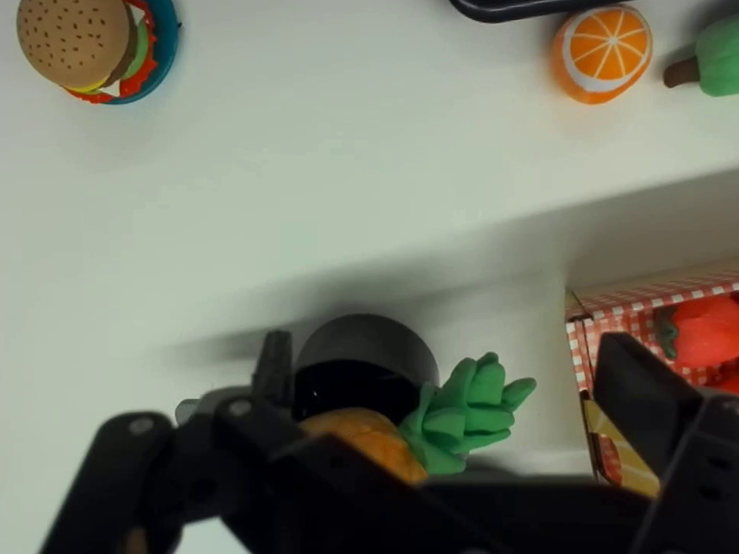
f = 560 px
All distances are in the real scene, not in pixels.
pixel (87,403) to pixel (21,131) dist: 22.4 cm
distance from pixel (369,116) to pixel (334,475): 33.6 cm
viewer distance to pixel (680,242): 41.8 cm
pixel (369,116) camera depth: 39.3 cm
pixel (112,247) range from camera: 42.1 cm
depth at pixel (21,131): 39.6 cm
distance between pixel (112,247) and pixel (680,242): 41.8 cm
